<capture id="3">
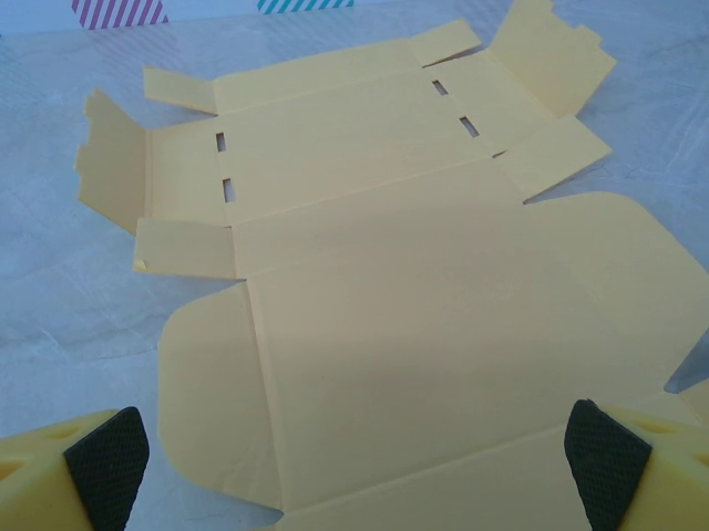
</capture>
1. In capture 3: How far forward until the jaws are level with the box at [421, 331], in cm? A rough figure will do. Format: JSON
{"answer_cm": 8}
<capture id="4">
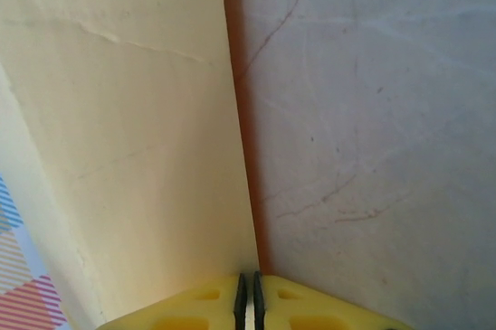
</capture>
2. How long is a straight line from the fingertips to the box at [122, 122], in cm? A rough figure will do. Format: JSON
{"answer_cm": 5}
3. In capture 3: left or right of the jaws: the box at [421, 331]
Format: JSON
{"answer": "right"}
